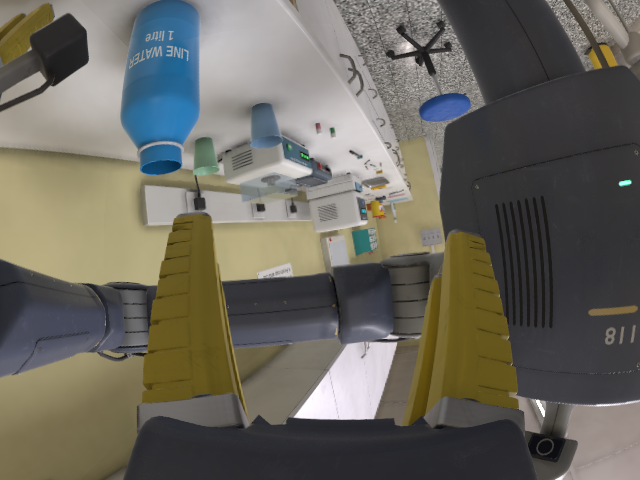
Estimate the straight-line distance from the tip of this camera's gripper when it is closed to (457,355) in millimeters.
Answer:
90

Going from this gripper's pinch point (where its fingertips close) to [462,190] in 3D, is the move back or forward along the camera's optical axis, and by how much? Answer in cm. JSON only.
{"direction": "forward", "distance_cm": 11.4}

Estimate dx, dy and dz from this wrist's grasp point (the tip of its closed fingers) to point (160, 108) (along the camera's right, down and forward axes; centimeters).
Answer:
(-14.9, -12.6, 5.3)

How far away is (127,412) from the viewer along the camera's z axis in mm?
463

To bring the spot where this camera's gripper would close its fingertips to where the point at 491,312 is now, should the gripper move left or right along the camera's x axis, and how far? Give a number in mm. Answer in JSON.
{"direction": "right", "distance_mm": 55}

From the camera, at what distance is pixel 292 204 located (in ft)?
4.576

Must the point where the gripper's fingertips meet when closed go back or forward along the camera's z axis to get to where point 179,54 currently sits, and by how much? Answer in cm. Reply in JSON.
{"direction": "forward", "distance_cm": 5.9}

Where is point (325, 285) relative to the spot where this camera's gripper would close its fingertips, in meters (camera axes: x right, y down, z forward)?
(0.002, 0.052, 0.211)

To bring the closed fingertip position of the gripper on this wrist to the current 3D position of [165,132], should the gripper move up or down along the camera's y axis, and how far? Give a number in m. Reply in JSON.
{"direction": "up", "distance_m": 0.107}

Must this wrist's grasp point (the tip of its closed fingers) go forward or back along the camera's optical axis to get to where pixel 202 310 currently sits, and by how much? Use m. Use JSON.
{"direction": "back", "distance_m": 0.070}

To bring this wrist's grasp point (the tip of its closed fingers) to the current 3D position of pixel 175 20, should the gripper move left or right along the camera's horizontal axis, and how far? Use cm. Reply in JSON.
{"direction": "left", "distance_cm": 16.0}

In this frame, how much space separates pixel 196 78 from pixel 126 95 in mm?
76

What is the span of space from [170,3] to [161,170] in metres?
0.200

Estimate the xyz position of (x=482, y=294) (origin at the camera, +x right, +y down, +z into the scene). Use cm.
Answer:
(6.0, 2.0, 8.9)

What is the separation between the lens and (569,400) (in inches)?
6.14

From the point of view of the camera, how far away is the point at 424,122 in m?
2.962

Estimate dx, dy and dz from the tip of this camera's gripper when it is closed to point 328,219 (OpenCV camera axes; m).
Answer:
(0.038, -0.112, 1.250)

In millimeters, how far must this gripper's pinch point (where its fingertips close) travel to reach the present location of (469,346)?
90

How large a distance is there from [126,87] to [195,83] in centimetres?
7.3

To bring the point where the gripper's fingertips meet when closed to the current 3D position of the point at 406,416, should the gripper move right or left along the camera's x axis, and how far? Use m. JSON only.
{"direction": "right", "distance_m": 0.027}
